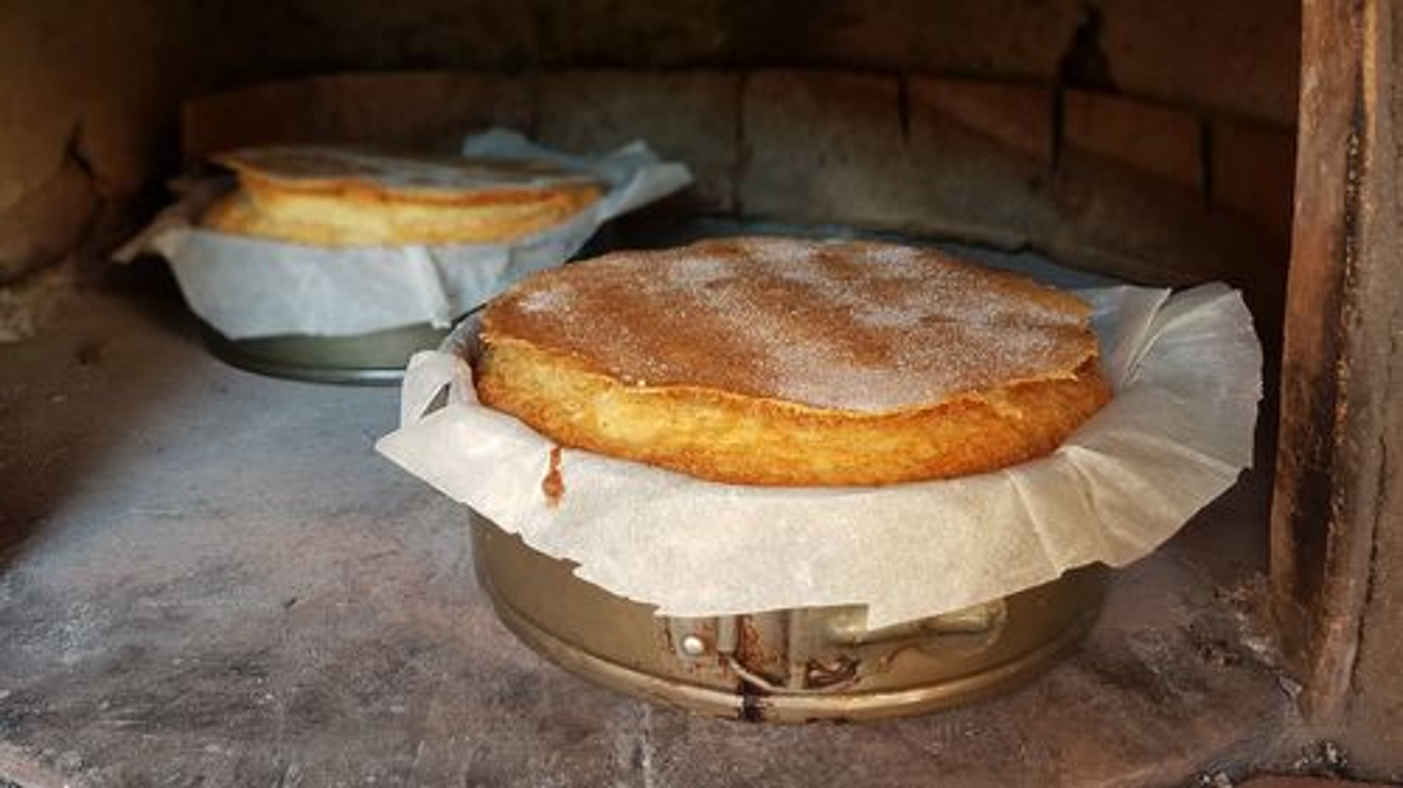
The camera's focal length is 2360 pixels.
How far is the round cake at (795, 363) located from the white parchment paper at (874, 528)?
4.6 inches
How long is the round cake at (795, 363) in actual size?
10.1 inches
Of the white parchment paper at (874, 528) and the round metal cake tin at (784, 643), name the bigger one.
The white parchment paper
